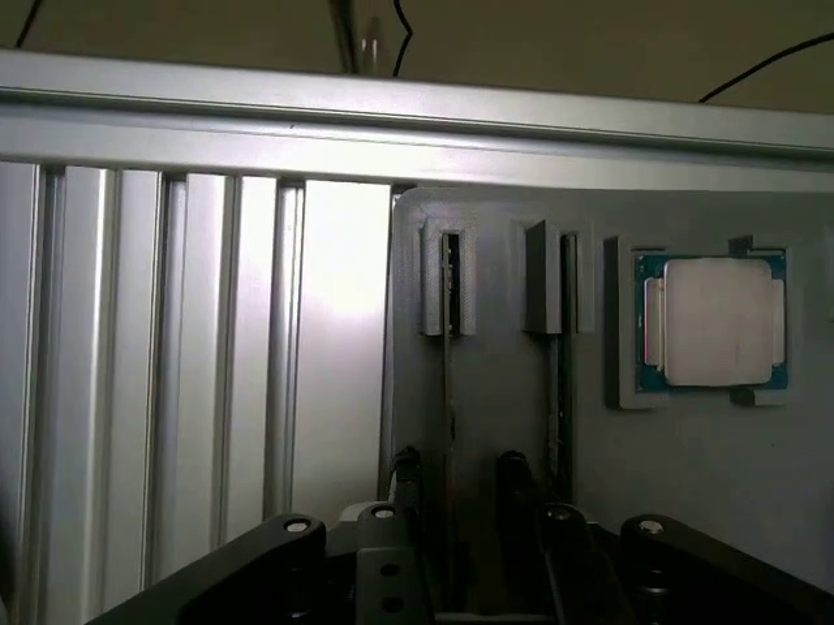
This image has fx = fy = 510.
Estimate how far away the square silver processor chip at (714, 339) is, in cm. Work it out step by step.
True span ≈ 4.2 cm
Opposite edges: (714, 258), (714, 386)
Apparent span = 386 - 258 = 128 px
Depth = focal length × true span / apparent span = 510 × 4.2 / 128 = 16.7 cm
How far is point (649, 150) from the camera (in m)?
0.190
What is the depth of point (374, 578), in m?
0.083
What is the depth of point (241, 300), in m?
0.178
